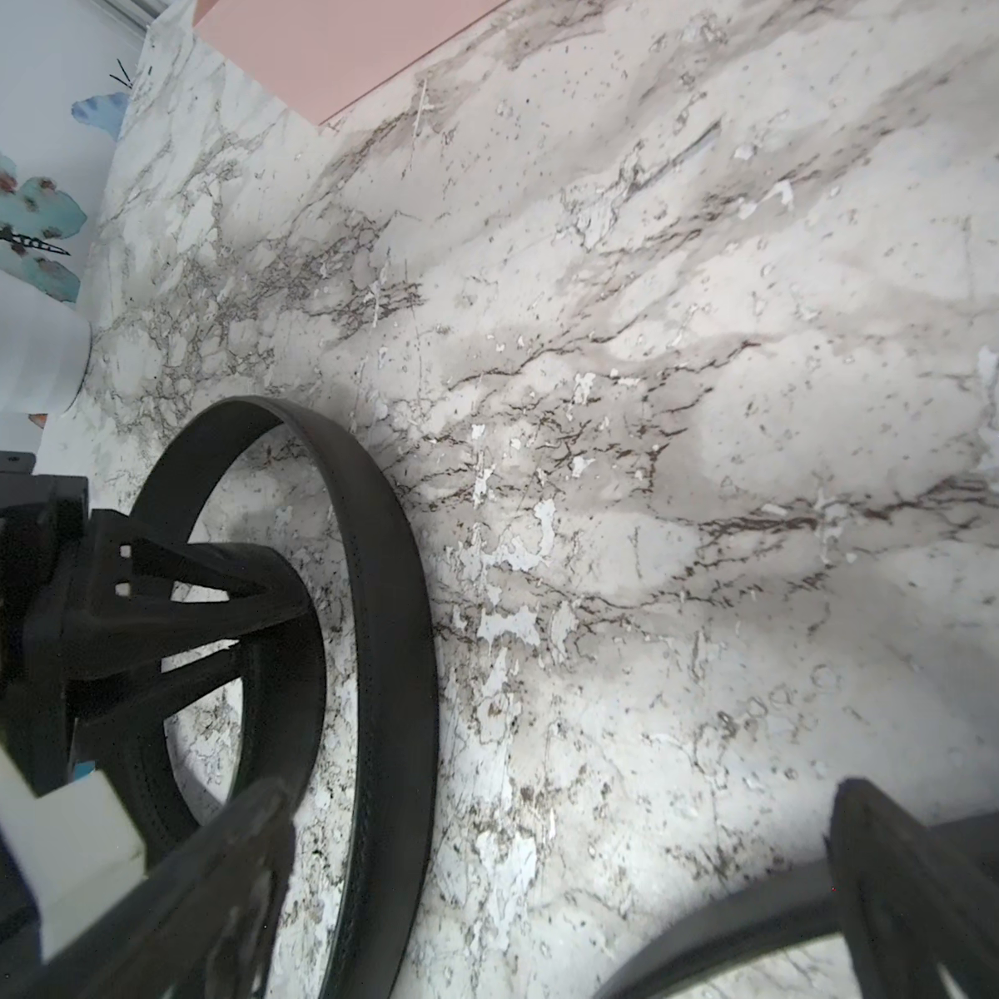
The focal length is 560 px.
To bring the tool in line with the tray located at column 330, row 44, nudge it left.
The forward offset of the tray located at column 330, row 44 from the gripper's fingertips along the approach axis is 27.6 centimeters.
